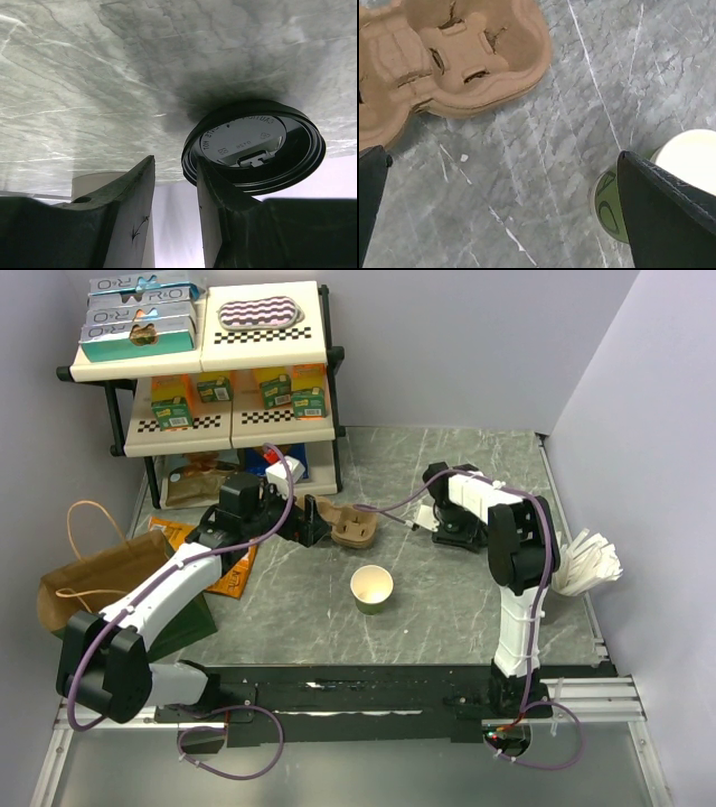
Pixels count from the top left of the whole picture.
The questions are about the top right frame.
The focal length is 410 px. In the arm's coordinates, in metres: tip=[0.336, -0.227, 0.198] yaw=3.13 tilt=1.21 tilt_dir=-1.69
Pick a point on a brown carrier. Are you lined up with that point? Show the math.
Brown carrier: at (381, 70)
Spot straight below the gripper: (439, 202)
Gap right in the image ≈ -0.050 m
Gap up in the image ≈ 0.073 m
Image right, in the arm's axes = (cos(yaw), sin(yaw)) = (cos(3.13), sin(3.13)) = (-1.000, 0.012)
Image up, in the arm's axes = (-sin(yaw), cos(yaw)) = (-0.012, -1.000)
Move = gap right × image right + gap up × image up = -0.050 × (-1.000, 0.012) + 0.073 × (-0.012, -1.000) = (0.049, -0.074) m
New position = tip + move = (0.336, -0.227) + (0.049, -0.074) = (0.385, -0.301) m
Length of the move = √(0.049² + (-0.074)²) = 0.089 m
Lined up (within 0.02 m)? 0.089 ≥ 0.02, so no
